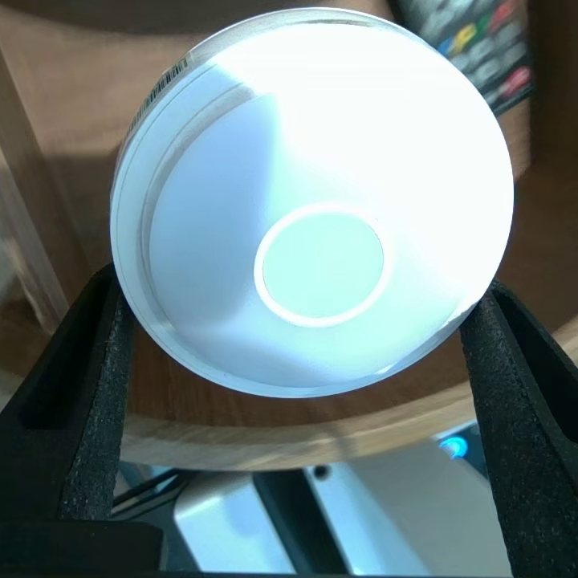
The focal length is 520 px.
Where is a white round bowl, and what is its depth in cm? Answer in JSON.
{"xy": [311, 200], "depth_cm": 9.2}
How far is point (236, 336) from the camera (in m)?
0.107
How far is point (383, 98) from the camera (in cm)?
8.7
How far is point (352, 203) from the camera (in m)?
0.093
